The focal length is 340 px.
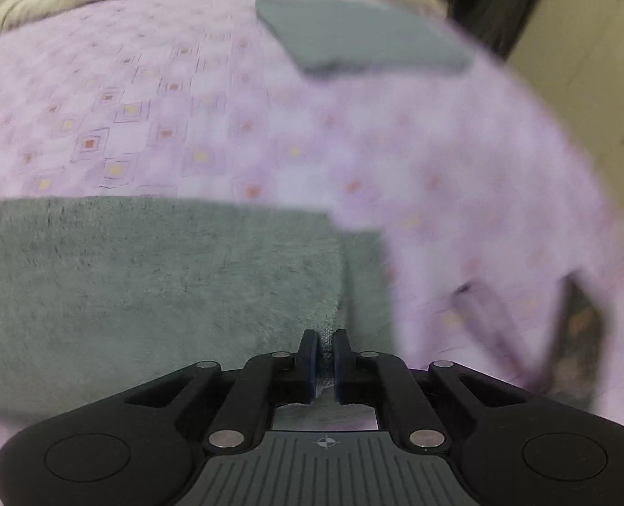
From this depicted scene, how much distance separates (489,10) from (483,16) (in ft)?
0.215

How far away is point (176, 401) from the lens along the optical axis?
0.218 ft

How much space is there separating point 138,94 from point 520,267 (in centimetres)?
35.4

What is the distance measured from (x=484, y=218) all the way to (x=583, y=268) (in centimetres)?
13.1

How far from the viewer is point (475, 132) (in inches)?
13.02

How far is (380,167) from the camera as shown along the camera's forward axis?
262mm

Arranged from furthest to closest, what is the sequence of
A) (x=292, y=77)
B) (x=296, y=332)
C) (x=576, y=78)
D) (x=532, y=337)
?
(x=576, y=78), (x=292, y=77), (x=532, y=337), (x=296, y=332)

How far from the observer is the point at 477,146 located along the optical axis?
0.316 metres

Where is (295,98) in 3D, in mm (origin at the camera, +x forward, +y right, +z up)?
(273, -15, 134)

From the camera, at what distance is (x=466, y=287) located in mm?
221

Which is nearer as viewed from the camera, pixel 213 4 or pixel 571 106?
pixel 213 4

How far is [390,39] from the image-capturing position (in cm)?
39.8

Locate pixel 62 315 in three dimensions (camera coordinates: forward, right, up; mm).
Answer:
(127, -119, -29)

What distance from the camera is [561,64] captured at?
1.076 m

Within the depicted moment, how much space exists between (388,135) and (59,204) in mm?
263

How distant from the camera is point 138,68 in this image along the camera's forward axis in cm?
26.5

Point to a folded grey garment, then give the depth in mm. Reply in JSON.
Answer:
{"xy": [361, 35], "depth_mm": 384}
